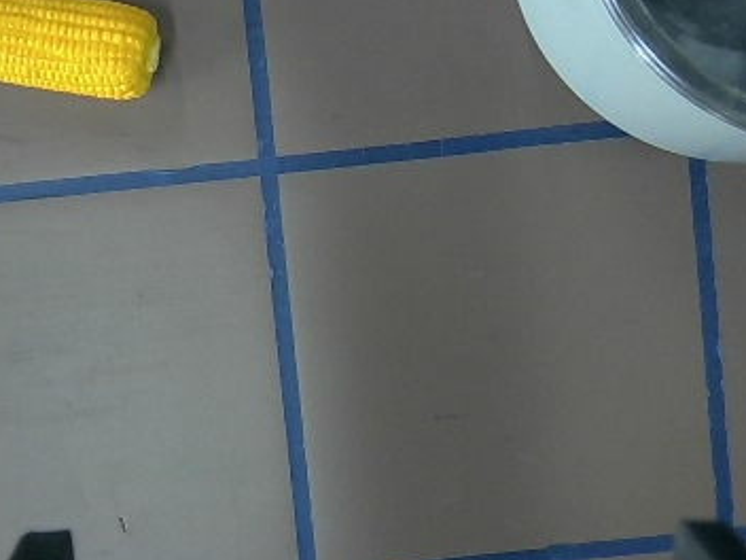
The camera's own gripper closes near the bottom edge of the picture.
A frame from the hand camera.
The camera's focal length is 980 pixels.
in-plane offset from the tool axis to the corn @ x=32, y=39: Left 14.4 centimeters, then up 10.1 centimeters
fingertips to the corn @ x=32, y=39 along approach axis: 35.2 centimeters
